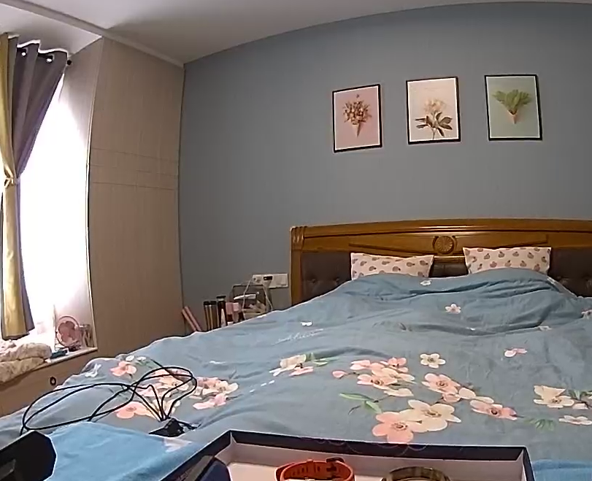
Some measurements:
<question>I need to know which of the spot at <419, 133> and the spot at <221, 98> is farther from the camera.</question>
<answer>Between the spot at <419, 133> and the spot at <221, 98>, the object deeper in the scene is the spot at <221, 98>.</answer>
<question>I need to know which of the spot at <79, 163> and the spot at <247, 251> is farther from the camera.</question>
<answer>Between the spot at <79, 163> and the spot at <247, 251>, the object deeper in the scene is the spot at <247, 251>.</answer>
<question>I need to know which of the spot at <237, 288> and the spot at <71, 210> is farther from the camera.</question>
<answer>Between the spot at <237, 288> and the spot at <71, 210>, the object deeper in the scene is the spot at <237, 288>.</answer>
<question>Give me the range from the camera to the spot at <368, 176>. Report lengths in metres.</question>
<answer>From the lens, the spot at <368, 176> is about 2.58 metres away.</answer>
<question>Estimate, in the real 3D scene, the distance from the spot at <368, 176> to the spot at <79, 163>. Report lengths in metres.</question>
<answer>The distance from the spot at <368, 176> to the spot at <79, 163> is 1.75 metres.</answer>
